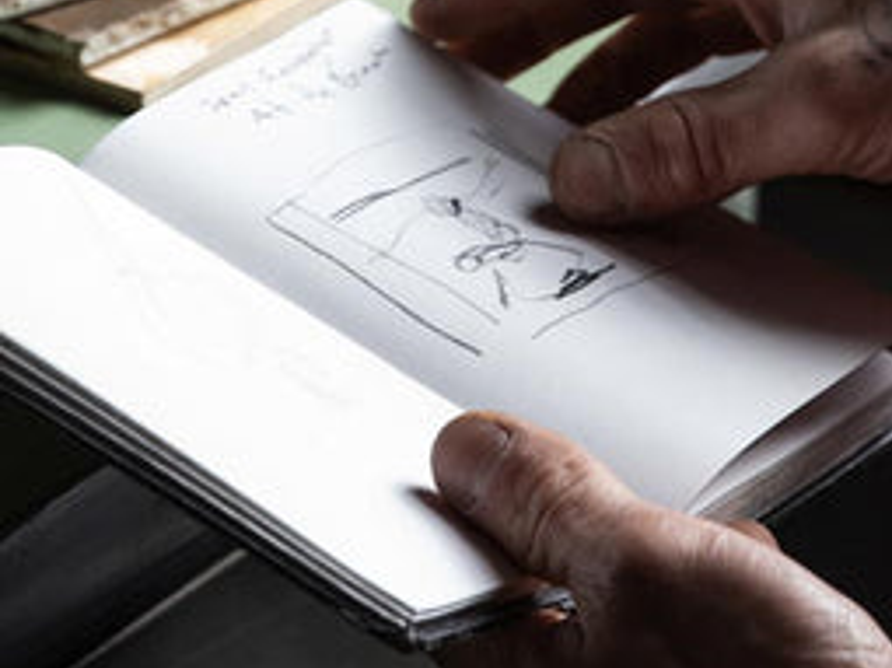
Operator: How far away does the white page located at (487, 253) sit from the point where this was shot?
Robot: 92.3 cm.
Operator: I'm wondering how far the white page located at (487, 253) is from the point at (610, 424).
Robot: Best guess: 6.3 cm.
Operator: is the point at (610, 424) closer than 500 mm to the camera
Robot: no
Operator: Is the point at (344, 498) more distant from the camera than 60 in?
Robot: no
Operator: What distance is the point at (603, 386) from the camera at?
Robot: 89.0 cm, roughly.
